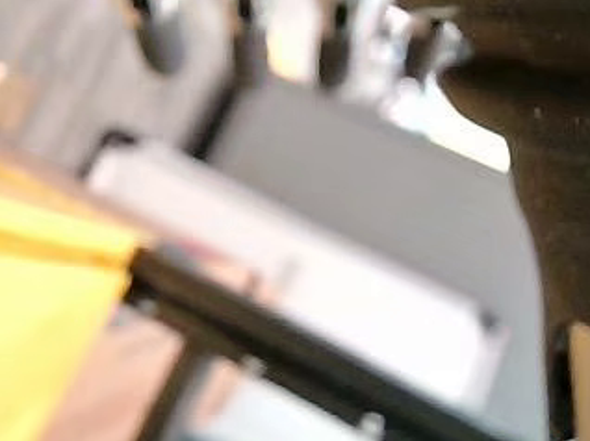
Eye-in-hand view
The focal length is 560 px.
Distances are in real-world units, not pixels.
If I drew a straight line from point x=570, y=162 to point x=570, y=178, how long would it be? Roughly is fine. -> 2 mm
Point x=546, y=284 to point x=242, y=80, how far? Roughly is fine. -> 137 mm
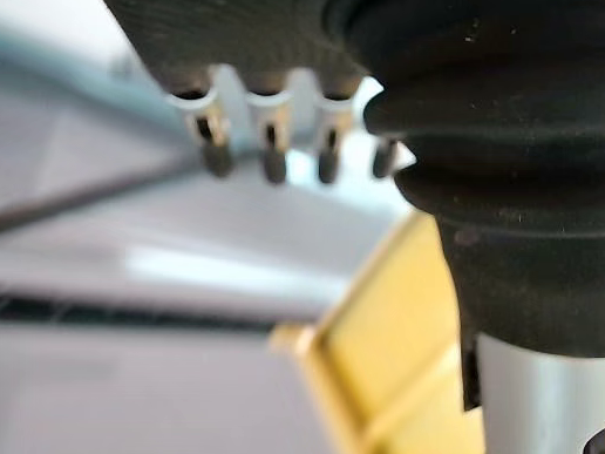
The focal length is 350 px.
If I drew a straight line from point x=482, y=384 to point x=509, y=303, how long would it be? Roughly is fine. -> 18 mm
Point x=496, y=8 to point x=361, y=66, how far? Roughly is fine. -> 24 mm
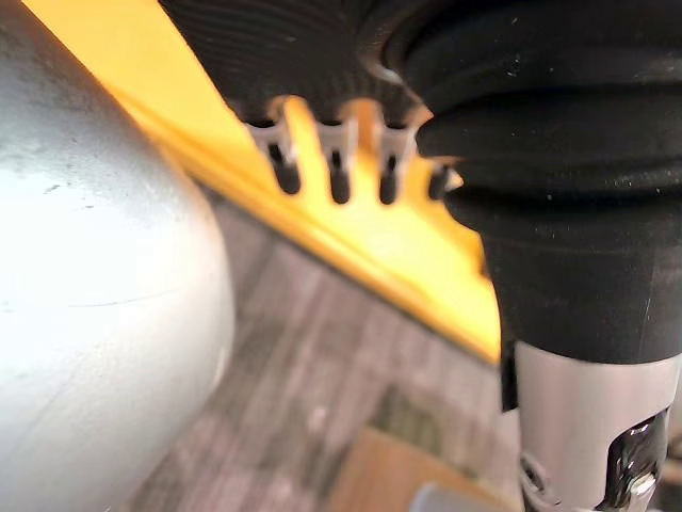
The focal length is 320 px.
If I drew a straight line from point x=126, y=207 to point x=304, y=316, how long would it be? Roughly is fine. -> 525 mm
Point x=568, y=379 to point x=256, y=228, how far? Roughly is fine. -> 556 mm
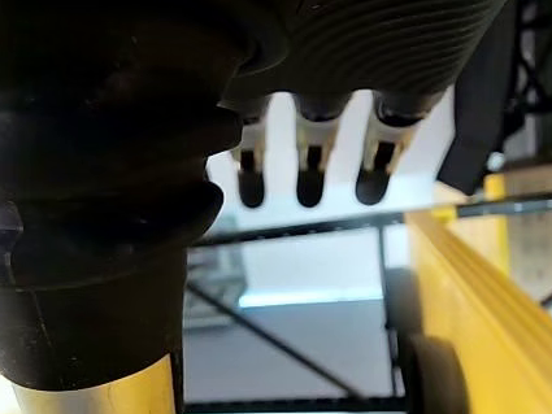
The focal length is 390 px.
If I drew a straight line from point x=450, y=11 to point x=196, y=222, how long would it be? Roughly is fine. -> 62 mm
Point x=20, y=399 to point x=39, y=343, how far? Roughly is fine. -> 17 mm
